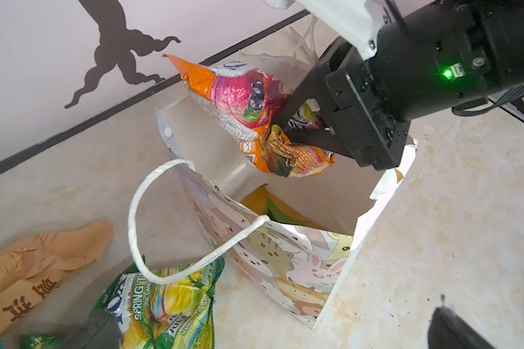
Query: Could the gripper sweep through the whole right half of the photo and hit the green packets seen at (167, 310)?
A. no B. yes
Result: A. no
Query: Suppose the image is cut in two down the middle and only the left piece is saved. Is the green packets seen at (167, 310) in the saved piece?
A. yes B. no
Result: A. yes
